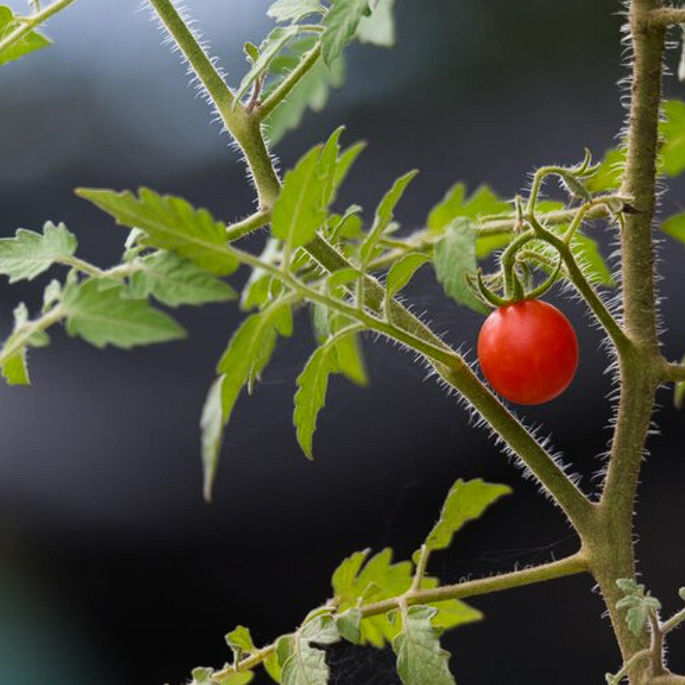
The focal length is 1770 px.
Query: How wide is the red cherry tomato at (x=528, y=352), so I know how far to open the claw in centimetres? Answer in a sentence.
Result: That'd be about 2.3 centimeters.
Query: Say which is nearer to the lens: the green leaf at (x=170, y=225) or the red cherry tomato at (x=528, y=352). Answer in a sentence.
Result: That would be the green leaf.
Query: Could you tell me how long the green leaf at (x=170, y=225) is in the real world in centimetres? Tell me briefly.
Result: around 3.3 centimeters
